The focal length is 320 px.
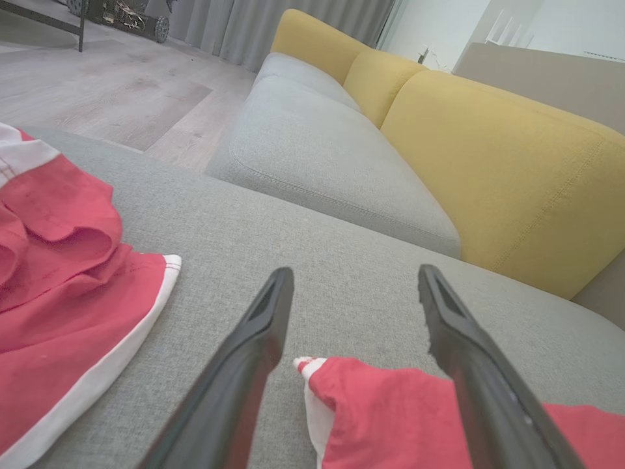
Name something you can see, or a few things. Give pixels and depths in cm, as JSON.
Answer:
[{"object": "garment", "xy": [392, 403], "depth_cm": 17.5}, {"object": "wooden floor", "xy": [99, 78], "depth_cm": 157.1}]

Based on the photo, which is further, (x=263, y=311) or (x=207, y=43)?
(x=207, y=43)

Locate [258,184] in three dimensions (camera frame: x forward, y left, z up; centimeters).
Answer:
(56.4, 9.1, 8.5)

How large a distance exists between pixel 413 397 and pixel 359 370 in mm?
39

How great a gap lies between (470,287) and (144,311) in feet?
1.201

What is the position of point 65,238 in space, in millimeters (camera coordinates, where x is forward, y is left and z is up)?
(202, 145, -2)

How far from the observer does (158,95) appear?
169.1 cm

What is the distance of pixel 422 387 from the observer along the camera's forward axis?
0.627 ft

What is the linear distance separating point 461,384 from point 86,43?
2.549m

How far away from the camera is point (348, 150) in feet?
2.516

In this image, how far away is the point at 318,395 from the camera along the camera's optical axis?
160 millimetres

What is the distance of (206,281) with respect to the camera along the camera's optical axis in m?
0.243

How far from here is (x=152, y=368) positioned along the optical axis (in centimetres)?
17.9

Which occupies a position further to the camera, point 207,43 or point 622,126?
point 207,43

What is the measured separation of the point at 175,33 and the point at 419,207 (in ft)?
11.236

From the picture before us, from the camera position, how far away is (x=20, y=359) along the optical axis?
0.444ft

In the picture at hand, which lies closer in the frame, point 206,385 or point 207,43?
point 206,385

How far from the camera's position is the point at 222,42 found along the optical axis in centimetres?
323.0
